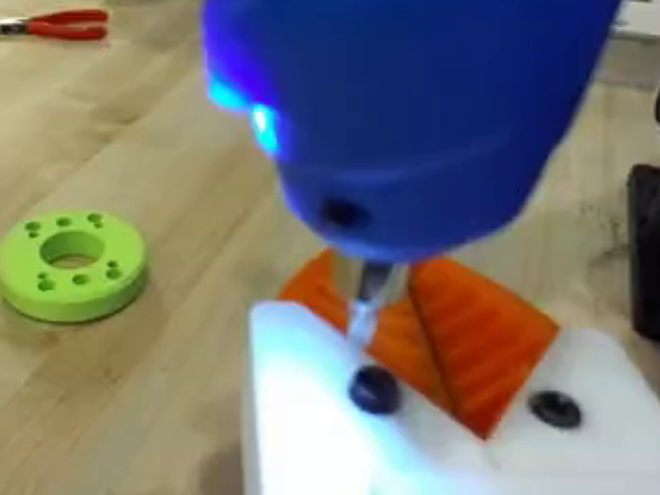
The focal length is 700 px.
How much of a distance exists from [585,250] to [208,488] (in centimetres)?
31.3

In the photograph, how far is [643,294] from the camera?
46.6 cm

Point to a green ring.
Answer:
[72, 260]

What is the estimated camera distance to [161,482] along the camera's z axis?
0.318 metres

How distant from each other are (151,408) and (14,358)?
0.082m

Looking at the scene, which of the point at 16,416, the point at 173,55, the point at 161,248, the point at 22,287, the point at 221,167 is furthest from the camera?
the point at 173,55

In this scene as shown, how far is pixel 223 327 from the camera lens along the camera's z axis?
0.400m

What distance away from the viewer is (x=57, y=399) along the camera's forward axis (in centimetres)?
34.3

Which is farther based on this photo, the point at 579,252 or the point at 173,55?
the point at 173,55

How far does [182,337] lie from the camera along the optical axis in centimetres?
39.0

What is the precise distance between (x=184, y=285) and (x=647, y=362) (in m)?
0.267

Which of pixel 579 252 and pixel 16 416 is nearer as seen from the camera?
pixel 16 416

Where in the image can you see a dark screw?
(372,387)

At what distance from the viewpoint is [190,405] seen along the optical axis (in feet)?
1.159

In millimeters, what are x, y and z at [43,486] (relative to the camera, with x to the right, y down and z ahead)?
(-128, 108, 305)

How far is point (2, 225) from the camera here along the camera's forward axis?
444mm

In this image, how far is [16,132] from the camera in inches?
21.23

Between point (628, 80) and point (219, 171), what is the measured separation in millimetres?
440

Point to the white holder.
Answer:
(453, 443)

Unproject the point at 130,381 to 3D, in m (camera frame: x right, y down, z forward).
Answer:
(-0.104, 0.070, 0.359)
